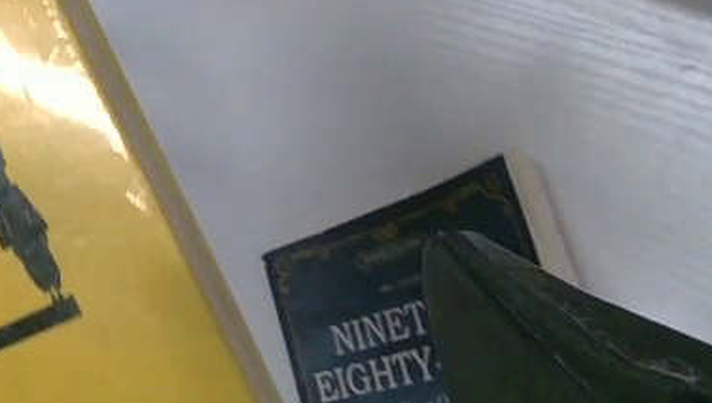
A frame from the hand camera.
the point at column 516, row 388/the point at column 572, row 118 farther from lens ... point at column 572, row 118
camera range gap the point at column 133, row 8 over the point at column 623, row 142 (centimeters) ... 14
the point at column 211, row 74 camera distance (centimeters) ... 45
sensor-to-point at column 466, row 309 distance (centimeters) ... 13
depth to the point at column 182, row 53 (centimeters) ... 46
